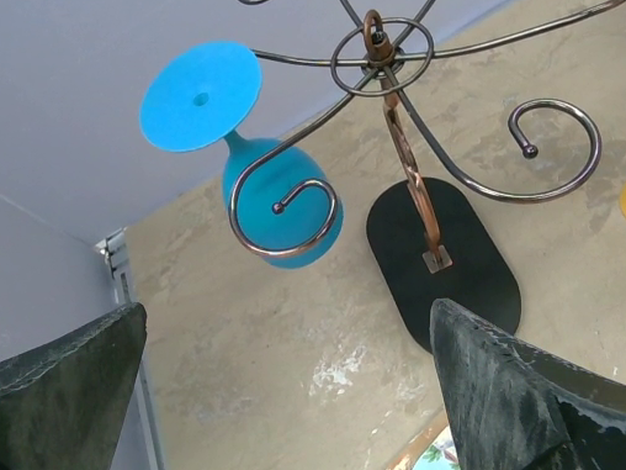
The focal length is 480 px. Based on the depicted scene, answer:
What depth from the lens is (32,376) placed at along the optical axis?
8.8cm

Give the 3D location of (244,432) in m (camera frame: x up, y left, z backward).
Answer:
(-0.217, 0.076, -0.529)

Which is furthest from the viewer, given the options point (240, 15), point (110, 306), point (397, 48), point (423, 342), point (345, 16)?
point (110, 306)

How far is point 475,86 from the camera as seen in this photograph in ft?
2.024

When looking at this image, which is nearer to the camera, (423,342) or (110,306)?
(423,342)

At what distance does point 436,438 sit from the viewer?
17.78 inches

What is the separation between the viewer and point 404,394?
48.7cm

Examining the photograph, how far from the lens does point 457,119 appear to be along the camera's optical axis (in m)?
0.605

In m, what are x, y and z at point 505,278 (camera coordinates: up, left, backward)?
(-0.044, -0.195, -0.485)

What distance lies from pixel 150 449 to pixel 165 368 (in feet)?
0.310

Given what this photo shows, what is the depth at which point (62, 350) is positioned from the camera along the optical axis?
101 mm

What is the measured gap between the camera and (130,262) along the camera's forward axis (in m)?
0.701

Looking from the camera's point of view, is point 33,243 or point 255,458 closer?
point 255,458

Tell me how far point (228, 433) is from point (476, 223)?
358mm

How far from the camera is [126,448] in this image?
0.561 m

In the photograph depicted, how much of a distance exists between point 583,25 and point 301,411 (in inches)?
22.95

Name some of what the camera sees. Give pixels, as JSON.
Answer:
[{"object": "wine glass rack", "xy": [381, 47]}]

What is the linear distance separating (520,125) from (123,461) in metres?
0.610
